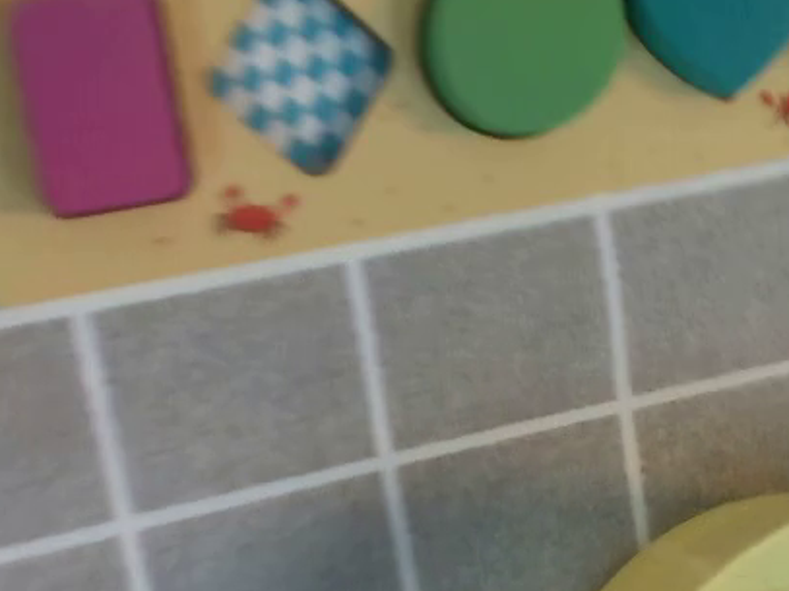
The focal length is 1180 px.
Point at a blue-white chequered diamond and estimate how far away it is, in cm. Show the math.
Pixel: (301, 64)
Endpoints: (242, 19), (360, 119)
Size in the image = √((360 - 242)² + (119 - 19)²) = 155 px
Physical size ≈ 2.5 cm
Distance = focal length · physical size / size in the image = 1180 · 2.5 / 155 = 19.0 cm
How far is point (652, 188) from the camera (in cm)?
21.6
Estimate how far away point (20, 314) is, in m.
0.196
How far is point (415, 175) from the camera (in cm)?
20.3
